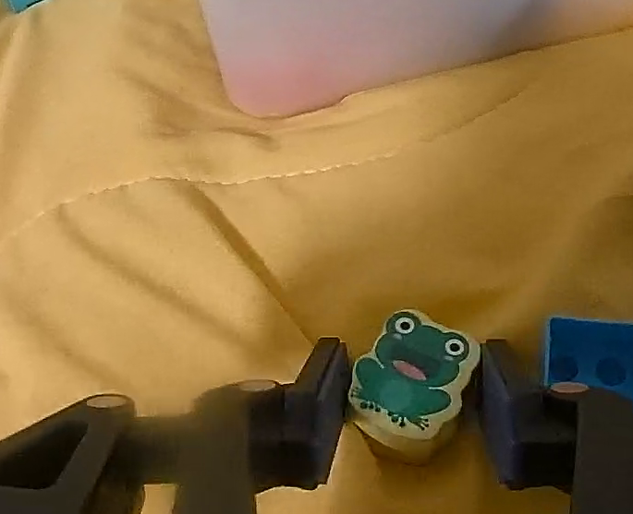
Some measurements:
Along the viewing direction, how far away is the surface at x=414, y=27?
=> 21.4 cm
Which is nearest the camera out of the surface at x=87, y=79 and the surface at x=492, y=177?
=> the surface at x=492, y=177
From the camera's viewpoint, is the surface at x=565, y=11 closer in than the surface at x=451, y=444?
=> no
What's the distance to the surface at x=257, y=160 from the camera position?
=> 21.3 cm
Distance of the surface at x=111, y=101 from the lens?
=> 23.4 cm
